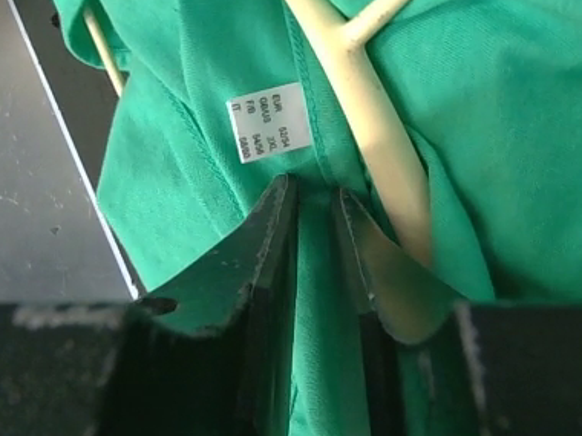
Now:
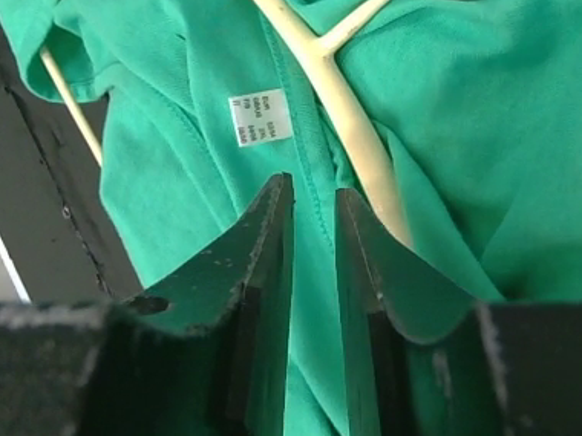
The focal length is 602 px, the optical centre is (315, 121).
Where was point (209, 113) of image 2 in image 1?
[209, 113]
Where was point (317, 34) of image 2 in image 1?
[345, 17]
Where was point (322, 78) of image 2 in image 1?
[343, 78]
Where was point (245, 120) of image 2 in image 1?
[249, 127]
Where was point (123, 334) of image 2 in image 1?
on the gripper
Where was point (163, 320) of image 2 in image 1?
on the gripper
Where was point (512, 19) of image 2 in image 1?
out of view
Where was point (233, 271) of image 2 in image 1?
on the gripper
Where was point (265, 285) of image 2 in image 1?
on the gripper
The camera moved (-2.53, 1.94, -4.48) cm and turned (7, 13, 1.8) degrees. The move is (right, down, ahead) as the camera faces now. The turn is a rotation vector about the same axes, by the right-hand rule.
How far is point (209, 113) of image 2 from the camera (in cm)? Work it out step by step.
Same point in image 1: (209, 113)
Lens distortion: small
With the camera's turn undone = (209, 113) rotated by (-7, -13, -1.8) degrees = (59, 195)
Parallax in x = 59 − 209 = -150 px
Pixels from centre = 59 − 315 = -256 px
Depth = (focal length × move right − pixels from centre × move ahead) / parallax = (602 × (-2.53) − (-256) × (-4.48)) / (-150) = (-1523.06 − 1146.88) / (-150) = -2669.94 / (-150) = 17.8 cm
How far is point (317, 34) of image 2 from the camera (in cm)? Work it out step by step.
Same point in image 1: (345, 17)
Lens distortion: small
With the camera's turn undone = (345, 17) rotated by (-7, -13, -1.8) degrees = (205, 92)
Parallax in x = 205 − 317 = -112 px
Pixels from centre = 205 − 315 = -110 px
Depth = (focal length × move right − pixels from centre × move ahead) / parallax = (602 × (-2.53) − (-110) × (-4.48)) / (-112) = (-1523.06 − 492.8) / (-112) = -2015.86 / (-112) = 18.0 cm
